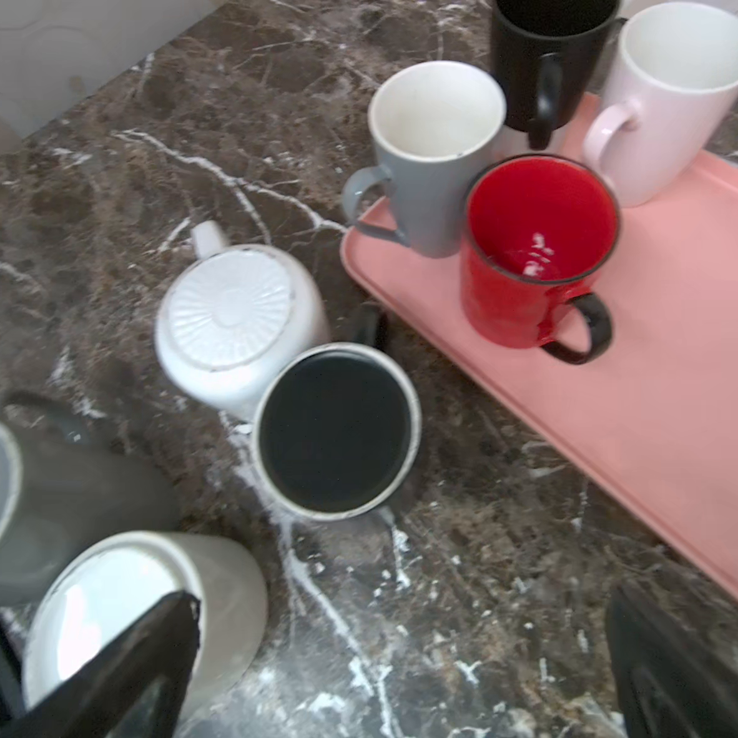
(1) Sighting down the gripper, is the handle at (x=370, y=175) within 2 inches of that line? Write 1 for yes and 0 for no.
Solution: 0
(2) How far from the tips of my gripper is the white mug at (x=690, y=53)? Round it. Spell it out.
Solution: Fourteen inches.
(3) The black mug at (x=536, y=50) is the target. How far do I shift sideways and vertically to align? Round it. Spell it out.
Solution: Right: three inches and up: six inches.
